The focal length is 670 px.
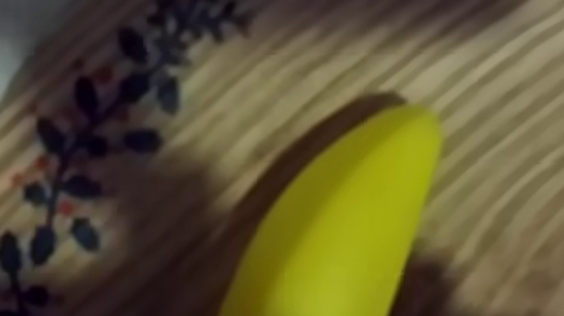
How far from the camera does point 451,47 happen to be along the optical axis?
0.496ft

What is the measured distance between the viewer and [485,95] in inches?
5.96

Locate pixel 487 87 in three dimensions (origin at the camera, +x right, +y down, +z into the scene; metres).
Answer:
(0.048, -0.017, 0.151)

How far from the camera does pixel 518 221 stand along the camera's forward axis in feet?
0.500

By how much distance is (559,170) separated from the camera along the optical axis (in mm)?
152

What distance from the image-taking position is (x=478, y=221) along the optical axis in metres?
0.152

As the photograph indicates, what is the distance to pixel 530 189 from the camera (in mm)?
152

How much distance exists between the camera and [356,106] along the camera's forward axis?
0.490 ft

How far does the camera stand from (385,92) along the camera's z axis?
0.150 m

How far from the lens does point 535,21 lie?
15.2 centimetres
